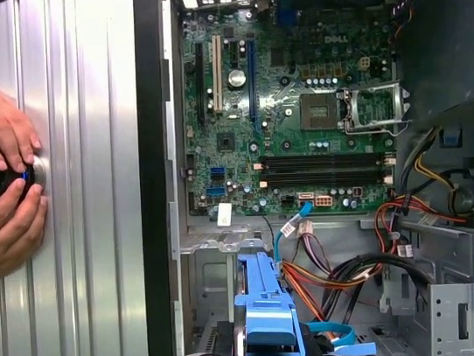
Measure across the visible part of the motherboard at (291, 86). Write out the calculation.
Physical size ≈ 23.5 cm
Edge pixels: (290, 11), (293, 211)
Size in pixels = sqrt((293 - 290)^2 + (211 - 11)^2) = 200 px
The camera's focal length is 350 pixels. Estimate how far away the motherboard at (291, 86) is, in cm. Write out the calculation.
Distance = focal length * physical size / size in pixels = 350 * 23.5 / 200 = 41.1 cm
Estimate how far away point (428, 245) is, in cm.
33.2
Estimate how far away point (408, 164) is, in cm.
39.3
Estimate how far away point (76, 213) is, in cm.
44.2
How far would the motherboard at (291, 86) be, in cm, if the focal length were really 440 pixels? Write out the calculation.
Distance = focal length * physical size / size in pixels = 440 * 23.5 / 200 = 51.7 cm
